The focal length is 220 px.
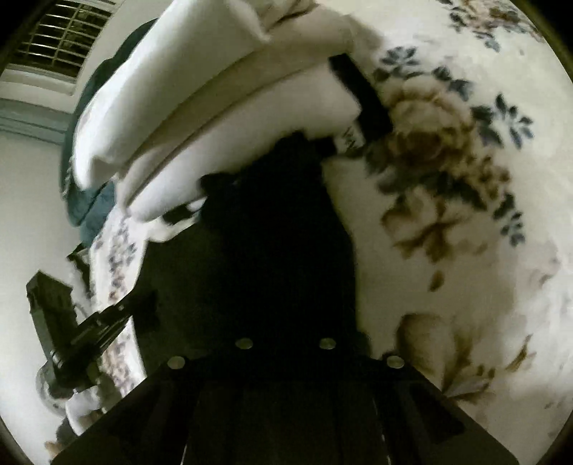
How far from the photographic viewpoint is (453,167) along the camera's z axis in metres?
0.120

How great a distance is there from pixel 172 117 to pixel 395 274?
0.190 m

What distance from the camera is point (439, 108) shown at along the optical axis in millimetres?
125

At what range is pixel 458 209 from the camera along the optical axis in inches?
4.64

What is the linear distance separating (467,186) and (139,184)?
27.3cm

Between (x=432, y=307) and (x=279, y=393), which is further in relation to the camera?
(x=432, y=307)

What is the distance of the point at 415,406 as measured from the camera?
0.047 metres

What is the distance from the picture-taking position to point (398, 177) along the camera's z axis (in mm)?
145

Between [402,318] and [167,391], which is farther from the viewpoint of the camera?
[402,318]

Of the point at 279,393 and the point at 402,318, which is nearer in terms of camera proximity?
the point at 279,393

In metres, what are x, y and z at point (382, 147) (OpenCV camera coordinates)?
(0.082, -0.078, 0.154)

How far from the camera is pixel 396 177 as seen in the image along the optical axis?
146 mm

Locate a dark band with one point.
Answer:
(362, 100)

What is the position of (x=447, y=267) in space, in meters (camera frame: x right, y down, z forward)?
(0.114, 0.017, 0.119)

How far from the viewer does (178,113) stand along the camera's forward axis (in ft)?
0.382

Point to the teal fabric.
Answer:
(86, 200)

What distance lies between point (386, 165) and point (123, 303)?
28.9 cm

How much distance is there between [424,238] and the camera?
131 millimetres

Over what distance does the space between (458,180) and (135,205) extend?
0.292 meters
